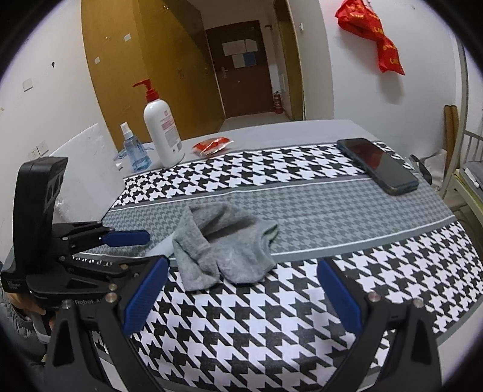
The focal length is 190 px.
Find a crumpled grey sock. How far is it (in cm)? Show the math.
Position in the image: (223, 244)
Endpoints: (223, 202), (228, 281)
Apparent size = sqrt((228 - 223)^2 + (281 - 202)^2) = 79 px
Actual size: about 7.4 cm
Depth = focal length * actual size / apparent size = 190 * 7.4 / 79 = 17.8 cm
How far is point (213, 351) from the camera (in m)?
0.108
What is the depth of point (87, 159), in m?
0.241
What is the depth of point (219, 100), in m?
3.250
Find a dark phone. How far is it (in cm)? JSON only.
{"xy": [377, 164], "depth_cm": 22.5}
